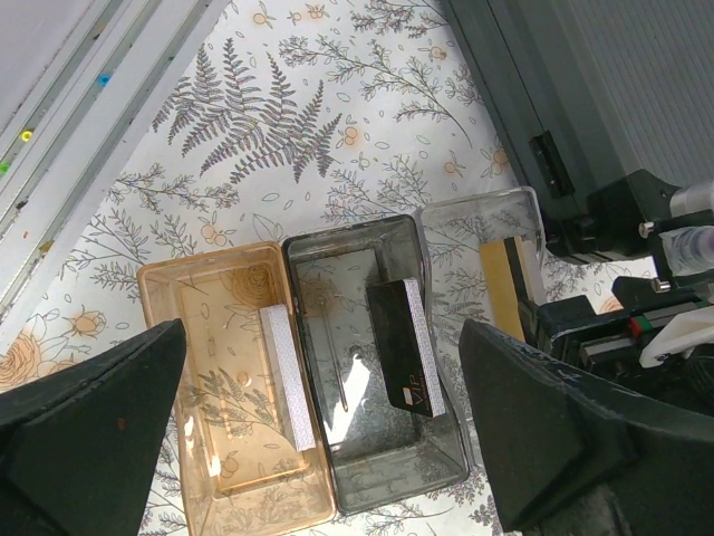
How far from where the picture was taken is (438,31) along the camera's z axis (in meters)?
0.372

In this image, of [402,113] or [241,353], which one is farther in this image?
[402,113]

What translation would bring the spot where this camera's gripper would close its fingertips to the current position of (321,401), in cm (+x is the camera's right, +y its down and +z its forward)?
(-1.5, 7.2, 18.3)

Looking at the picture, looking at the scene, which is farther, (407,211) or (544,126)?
(407,211)

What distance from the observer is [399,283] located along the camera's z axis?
0.982 ft

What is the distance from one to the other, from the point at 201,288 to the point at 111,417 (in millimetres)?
235

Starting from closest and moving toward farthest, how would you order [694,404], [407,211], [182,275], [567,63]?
[694,404]
[567,63]
[182,275]
[407,211]

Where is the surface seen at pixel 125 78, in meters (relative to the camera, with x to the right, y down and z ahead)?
(-0.166, -0.135, 0.334)

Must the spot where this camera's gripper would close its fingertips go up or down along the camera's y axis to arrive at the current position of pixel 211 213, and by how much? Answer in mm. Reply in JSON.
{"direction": "up", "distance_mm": 58}

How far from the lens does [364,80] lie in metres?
0.357

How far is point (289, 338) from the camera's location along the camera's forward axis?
27.7 cm

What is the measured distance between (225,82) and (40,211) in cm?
15.8

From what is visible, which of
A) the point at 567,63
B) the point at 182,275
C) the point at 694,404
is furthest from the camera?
the point at 182,275

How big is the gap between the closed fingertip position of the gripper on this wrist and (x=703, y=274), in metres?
0.121

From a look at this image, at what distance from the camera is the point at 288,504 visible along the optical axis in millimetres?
294

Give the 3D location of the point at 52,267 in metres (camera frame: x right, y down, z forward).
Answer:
(-0.203, 0.000, 0.308)

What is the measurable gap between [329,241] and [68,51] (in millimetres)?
237

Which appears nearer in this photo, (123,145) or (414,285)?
(414,285)

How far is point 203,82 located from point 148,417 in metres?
0.283

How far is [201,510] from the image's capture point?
27.3 centimetres

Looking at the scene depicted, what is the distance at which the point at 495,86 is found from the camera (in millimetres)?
343

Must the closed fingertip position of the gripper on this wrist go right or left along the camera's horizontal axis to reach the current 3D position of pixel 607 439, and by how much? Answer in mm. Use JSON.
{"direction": "right", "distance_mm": 48}

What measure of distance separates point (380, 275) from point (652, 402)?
0.861 ft

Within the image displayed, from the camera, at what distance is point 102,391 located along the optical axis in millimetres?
91

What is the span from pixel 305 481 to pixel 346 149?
23.4 cm

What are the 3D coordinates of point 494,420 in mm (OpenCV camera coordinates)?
(34, 38, 121)

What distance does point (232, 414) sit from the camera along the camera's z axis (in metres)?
0.321
